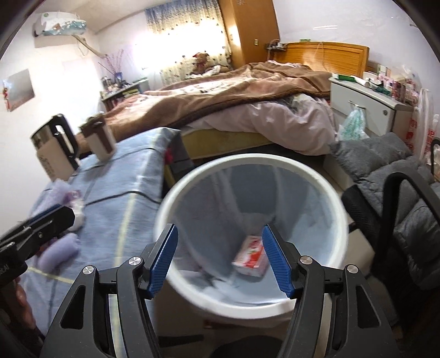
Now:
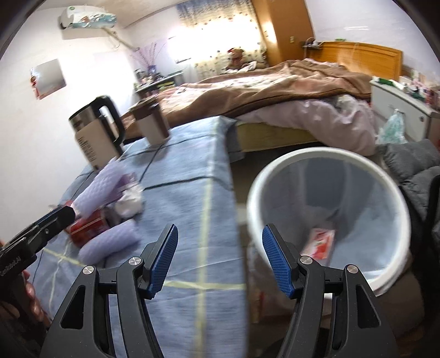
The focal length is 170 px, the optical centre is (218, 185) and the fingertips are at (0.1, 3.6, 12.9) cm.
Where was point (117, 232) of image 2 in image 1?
[63, 243]
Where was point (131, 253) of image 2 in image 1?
[75, 262]
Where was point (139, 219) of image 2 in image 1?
[81, 231]
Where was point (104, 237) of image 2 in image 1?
[54, 248]
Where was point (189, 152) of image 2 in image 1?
[126, 167]
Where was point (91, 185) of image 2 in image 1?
[44, 203]
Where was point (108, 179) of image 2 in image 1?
[55, 197]
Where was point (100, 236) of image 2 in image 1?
[51, 248]
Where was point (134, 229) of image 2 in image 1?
[75, 241]
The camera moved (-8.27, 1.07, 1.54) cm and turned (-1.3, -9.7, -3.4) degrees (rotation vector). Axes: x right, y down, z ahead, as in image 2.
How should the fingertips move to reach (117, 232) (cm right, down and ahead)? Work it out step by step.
Same point in image 1: (63, 243)
Lens distortion: too large to triangulate
Depth by eye ≈ 19.3 cm
Right of the camera ≈ -13.7 cm
Down from the camera ≈ 6.3 cm
From the fingertips = (right, down, depth) - fingertips = (-13.7, 6.3, 19.3) - (0.1, 3.6, 12.9) = (-13.8, 2.7, 6.4) cm
Between the fingers? no
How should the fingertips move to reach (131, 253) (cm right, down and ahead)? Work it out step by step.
Same point in image 1: (75, 262)
Lens distortion: too large to triangulate
Depth by eye ≈ 19.3 cm
Right of the camera ≈ -11.7 cm
Down from the camera ≈ 9.1 cm
From the fingertips = (right, down, depth) - fingertips = (-11.7, 9.1, 19.3) - (0.1, 3.6, 12.9) = (-11.8, 5.5, 6.4) cm
Between the fingers? no
